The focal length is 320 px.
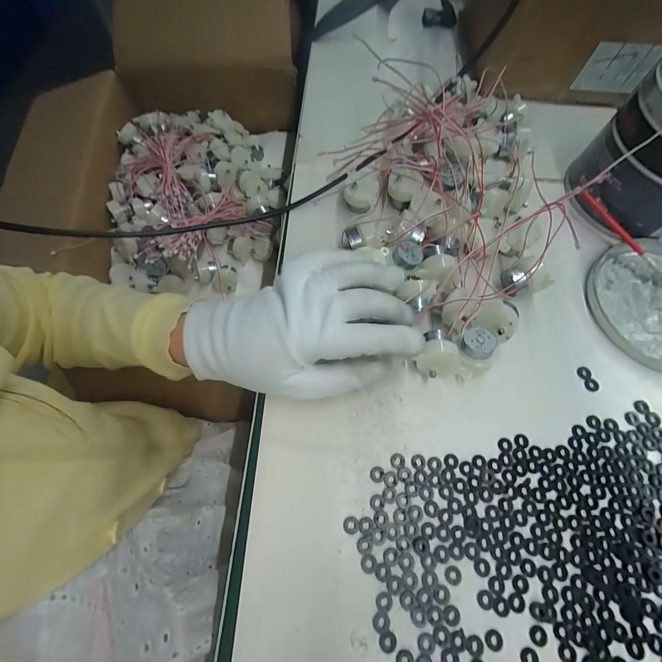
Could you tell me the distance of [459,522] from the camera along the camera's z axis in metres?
0.224

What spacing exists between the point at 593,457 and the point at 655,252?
0.702 feet

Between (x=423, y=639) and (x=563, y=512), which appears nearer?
(x=423, y=639)

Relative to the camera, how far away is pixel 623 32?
341 millimetres

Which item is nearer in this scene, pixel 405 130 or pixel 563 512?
pixel 563 512

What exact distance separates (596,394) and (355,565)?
0.228 metres

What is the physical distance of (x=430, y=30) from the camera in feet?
1.501

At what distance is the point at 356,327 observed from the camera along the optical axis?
22.4 centimetres

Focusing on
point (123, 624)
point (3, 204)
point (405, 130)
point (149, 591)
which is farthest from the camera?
point (3, 204)

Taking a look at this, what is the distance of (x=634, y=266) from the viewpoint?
30.9cm

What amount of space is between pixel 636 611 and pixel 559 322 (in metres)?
0.201

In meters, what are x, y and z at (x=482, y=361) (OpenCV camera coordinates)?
(0.117, 0.023, 0.249)

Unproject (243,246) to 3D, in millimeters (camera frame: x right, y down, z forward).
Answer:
(-126, -121, 468)

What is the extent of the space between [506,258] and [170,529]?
37.5 cm

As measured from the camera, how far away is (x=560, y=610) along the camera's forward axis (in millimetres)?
207

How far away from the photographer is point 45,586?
158 mm

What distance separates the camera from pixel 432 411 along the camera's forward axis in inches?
9.98

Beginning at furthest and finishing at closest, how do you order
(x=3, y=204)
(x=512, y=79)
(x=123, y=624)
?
(x=3, y=204)
(x=512, y=79)
(x=123, y=624)

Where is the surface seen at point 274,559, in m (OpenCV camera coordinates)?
(-0.037, 0.149, 0.212)

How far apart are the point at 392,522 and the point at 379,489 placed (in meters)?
0.022

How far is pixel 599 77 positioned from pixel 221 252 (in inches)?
19.80

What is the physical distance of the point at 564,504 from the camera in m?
0.230
